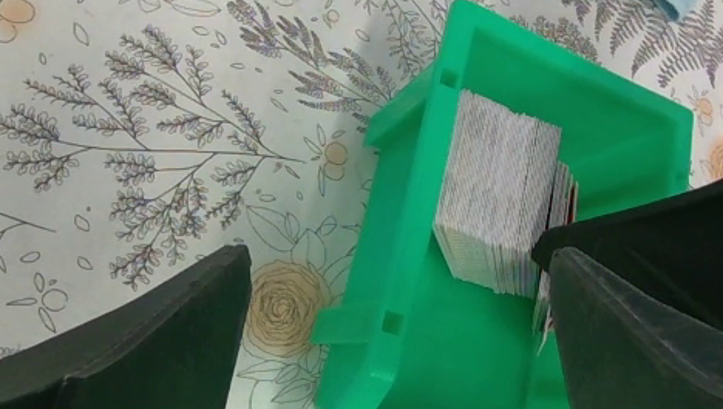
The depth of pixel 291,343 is 277 millimetres.
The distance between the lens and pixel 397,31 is 324 millimetres.
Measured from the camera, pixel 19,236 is 250 millimetres away.
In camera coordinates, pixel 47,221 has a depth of 254 millimetres.
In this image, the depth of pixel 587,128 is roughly 284 millimetres.
